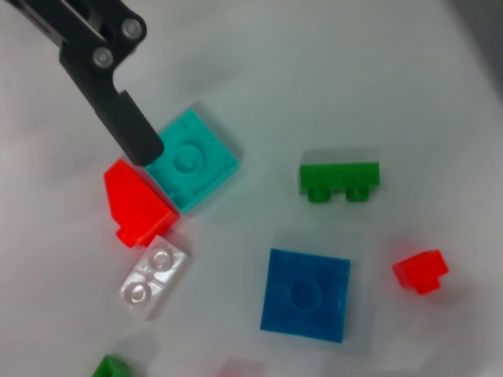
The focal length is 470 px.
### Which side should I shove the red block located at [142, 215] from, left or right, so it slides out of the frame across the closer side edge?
right

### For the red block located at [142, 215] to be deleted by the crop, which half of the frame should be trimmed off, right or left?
left

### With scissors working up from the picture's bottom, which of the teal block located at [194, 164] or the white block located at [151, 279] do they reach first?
the white block

